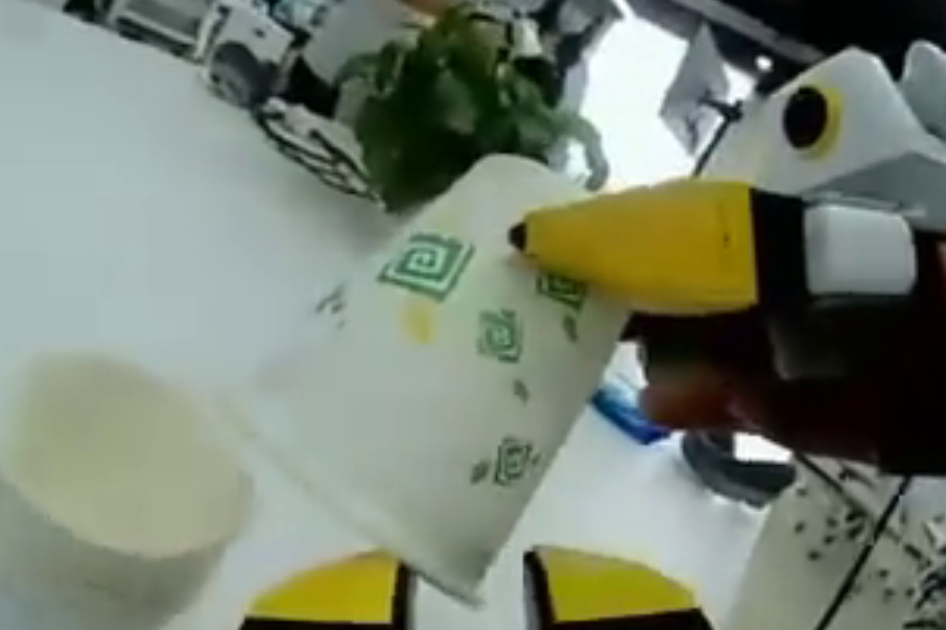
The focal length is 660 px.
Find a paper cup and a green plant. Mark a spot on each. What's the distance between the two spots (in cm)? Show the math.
Paper cup: pixel (430, 393), depth ≈ 11.9 cm
Green plant: pixel (452, 101), depth ≈ 75.4 cm
Gap in the image plane ≈ 18.8 cm
Depth gap = 75.4 − 11.9 = 63.5 cm
Straight-line distance = √(gap in the image plane² + depth gap²) = √(18.8² + 63.5²) = 66.2 cm
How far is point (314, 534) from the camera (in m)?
0.326
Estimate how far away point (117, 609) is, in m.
0.125
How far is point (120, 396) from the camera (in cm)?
16.6
